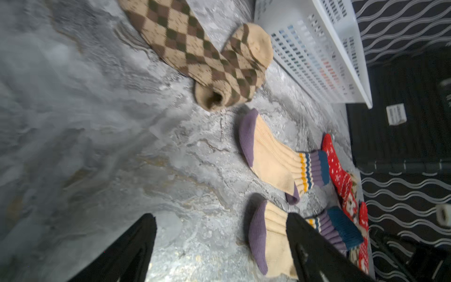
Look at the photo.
1. If the robot turned its wrist camera as little as possible so that the white perforated plastic basket at (312, 28) ended up dead centre, would it turn right or left?
right
2. Which side of the frame should the arm head for if it wants to touch the white perforated plastic basket at (312, 28): right or left?
right
